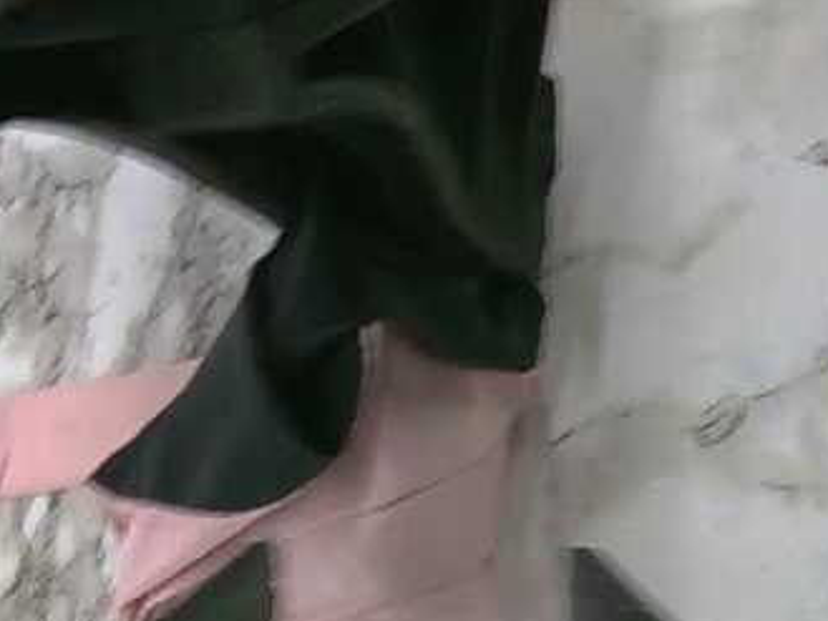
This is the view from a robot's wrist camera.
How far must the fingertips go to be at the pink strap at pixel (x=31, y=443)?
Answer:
Roughly 0.168 meters.
